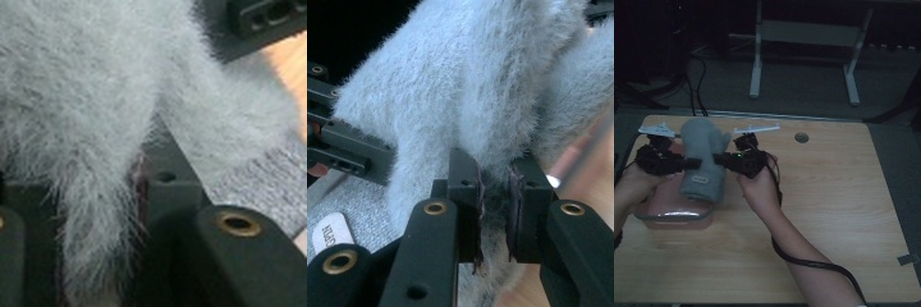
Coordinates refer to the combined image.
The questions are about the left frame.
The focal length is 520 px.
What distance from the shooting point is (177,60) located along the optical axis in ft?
0.333

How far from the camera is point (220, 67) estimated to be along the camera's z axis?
0.127 m

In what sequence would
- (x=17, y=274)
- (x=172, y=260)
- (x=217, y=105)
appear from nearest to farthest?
1. (x=17, y=274)
2. (x=172, y=260)
3. (x=217, y=105)

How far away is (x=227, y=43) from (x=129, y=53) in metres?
0.040

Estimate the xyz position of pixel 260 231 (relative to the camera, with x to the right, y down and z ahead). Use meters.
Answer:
(0.014, 0.011, 0.076)

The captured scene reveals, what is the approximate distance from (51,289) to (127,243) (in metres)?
0.015

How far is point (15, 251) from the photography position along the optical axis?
0.065 m

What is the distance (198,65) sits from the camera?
4.24 inches

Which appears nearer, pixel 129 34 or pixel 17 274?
pixel 17 274

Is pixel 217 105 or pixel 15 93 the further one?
pixel 217 105

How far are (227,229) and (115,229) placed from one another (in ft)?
0.065

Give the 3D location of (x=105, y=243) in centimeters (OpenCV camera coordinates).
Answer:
(-0.8, 1.5, 8.6)

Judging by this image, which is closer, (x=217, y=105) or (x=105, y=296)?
(x=105, y=296)

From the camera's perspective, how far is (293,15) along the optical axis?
0.379 feet

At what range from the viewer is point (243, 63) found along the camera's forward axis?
0.150 metres

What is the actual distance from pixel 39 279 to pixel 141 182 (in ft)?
0.074

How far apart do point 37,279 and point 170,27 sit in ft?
0.168

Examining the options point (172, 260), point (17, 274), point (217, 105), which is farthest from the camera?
point (217, 105)

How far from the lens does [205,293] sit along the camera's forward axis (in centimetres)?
7.2

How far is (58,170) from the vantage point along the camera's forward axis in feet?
0.269

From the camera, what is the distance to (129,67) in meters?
0.089

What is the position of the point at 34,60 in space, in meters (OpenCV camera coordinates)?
(-0.019, -0.015, 0.079)
